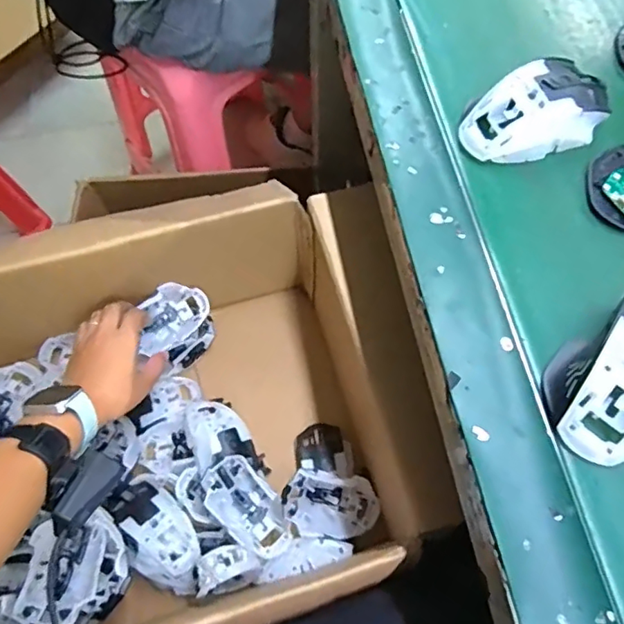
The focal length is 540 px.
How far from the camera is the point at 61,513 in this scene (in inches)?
17.27

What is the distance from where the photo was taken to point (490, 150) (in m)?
0.41

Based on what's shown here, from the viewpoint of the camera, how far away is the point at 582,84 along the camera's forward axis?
404 mm

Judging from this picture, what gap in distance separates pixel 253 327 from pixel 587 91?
0.49 m

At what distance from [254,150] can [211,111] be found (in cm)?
17.7

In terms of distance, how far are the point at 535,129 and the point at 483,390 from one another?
202 mm

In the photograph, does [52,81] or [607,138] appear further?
[52,81]

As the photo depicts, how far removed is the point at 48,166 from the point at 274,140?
873mm

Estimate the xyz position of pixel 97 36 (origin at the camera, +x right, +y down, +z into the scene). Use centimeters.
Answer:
(-35.5, -45.7, 89.5)

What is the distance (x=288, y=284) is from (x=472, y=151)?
378 millimetres

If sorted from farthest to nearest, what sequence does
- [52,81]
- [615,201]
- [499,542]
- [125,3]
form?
[52,81] → [125,3] → [615,201] → [499,542]

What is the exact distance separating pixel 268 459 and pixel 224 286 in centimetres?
23.1

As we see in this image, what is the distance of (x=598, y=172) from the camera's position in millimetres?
402

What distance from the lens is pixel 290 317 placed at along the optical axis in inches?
29.20

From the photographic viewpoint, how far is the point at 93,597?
50.1 centimetres

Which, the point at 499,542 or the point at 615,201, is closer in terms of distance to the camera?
the point at 499,542

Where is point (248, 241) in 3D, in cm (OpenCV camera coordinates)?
(-7.3, -8.2, 62.6)

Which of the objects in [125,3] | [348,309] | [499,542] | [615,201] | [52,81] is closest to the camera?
[499,542]

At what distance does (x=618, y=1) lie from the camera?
0.48 m

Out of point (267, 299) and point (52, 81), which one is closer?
point (267, 299)

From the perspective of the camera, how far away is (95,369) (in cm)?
55.0

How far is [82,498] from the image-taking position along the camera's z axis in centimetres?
45.8

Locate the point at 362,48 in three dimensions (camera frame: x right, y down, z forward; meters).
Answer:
(0.043, -0.224, 0.458)
